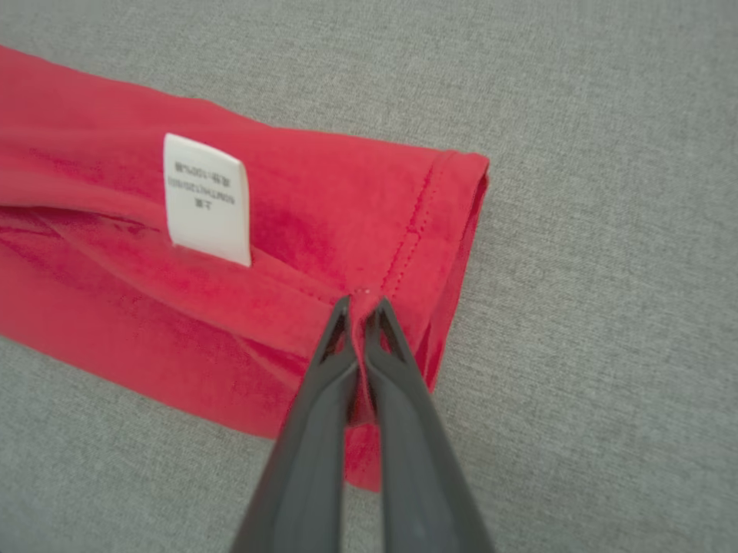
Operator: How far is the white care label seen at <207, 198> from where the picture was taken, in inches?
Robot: Its depth is about 4.0 in.
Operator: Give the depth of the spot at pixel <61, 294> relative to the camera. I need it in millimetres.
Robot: The depth is 159 mm.
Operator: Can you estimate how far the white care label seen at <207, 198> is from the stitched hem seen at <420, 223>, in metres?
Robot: Approximately 0.068 m.
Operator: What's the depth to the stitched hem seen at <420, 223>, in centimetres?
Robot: Its depth is about 13.1 cm.
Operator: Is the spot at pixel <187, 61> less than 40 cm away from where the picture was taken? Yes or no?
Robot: yes
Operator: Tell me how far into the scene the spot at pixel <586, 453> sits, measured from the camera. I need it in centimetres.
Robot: Its depth is about 13.3 cm.
